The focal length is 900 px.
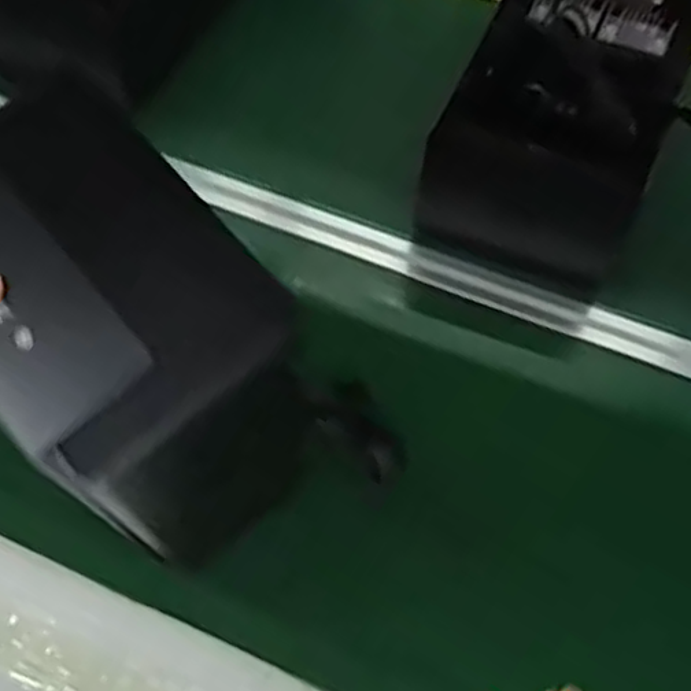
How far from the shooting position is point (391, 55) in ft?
3.489

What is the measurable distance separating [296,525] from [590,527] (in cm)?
38.4

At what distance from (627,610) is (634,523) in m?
0.087

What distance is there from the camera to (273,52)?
3.386ft

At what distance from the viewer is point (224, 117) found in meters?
0.971

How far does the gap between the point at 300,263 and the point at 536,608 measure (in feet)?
1.410

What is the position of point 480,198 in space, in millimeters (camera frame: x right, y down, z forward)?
(122, -133, 855)

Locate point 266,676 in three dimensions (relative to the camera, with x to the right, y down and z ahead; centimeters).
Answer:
(-5.9, 24.9, 65.4)

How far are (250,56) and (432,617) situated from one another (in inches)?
25.53

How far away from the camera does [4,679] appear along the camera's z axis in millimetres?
648

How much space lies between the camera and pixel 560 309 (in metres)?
0.930

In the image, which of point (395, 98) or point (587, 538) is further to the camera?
point (395, 98)

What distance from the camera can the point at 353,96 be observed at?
40.44 inches

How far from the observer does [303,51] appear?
1.045m

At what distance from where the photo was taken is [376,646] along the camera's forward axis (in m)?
0.975

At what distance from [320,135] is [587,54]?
0.906 ft

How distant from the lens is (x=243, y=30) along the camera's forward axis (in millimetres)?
1041

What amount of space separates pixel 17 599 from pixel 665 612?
0.592m

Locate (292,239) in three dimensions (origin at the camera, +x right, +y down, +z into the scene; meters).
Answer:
(-0.055, -0.105, 0.917)
